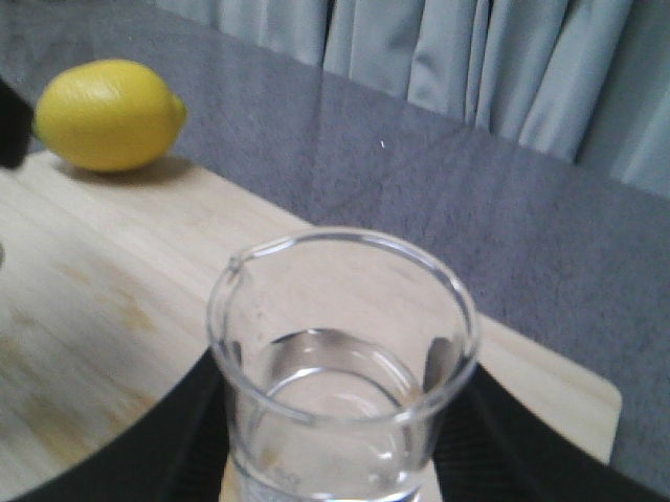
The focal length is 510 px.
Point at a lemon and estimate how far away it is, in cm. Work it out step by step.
Location: (108, 114)
Edge pixels: (83, 166), (135, 62)
Apparent size = √((135 − 83)² + (166 − 62)²) = 116 px
Actual size ≈ 7.2 cm
Depth = focal length × actual size ÷ apparent size = 510 × 7.2 ÷ 116 = 31.7 cm
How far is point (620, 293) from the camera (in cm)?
36.3
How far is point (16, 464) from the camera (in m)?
0.176
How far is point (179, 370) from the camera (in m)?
0.219
